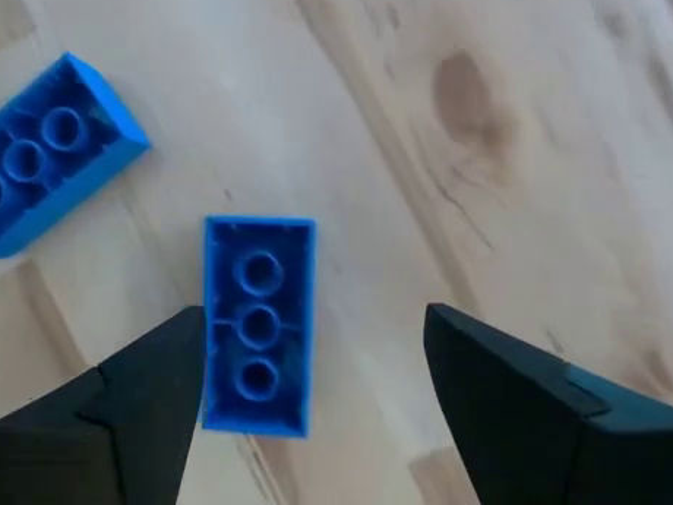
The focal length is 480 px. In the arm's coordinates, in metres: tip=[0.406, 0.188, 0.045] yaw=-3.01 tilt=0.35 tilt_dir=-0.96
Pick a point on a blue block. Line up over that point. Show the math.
Blue block: at (63, 138)
Where the gripper would land: (331, 292)
Error right in the image ≈ -0.078 m
Error up in the image ≈ 0.048 m
Image right, in the arm's axes = (cos(yaw), sin(yaw)) = (cos(-3.01), sin(-3.01)) = (-0.991, -0.131)
Image up, in the arm's axes = (-sin(yaw), cos(yaw)) = (0.131, -0.991)
Move = error right × image right + error up × image up = -0.078 × (-0.991, -0.131) + 0.048 × (0.131, -0.991) = (0.084, -0.037) m
New position = tip + move = (0.406, 0.188) + (0.084, -0.037) = (0.490, 0.151) m
Distance to move = √(0.084² + (-0.037)²) = 0.092 m
Lined up to begin with (within 0.02 m)? 0.092 ≥ 0.02, so no
